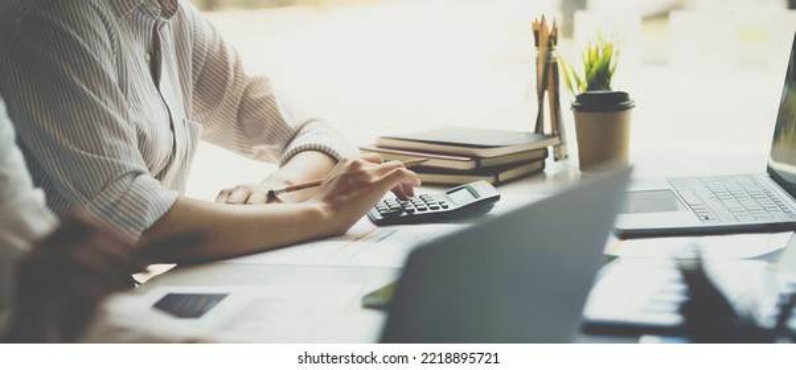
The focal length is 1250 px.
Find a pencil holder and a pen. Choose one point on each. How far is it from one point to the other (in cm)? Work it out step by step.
Pencil holder: at (546, 87), depth ≈ 166.3 cm
Pen: at (321, 180), depth ≈ 140.7 cm
Offset in the image plane ≈ 31.0 cm
Depth offset = 166.3 - 140.7 = 25.6 cm
Total distance = sqrt(offset in the image plane^2 + depth offset^2) = sqrt(31.0^2 + 25.6^2) = 40.2 cm
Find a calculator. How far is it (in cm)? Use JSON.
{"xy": [437, 205], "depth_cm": 135.7}
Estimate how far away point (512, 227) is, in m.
0.825
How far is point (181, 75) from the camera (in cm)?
153.9
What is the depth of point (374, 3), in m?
2.149
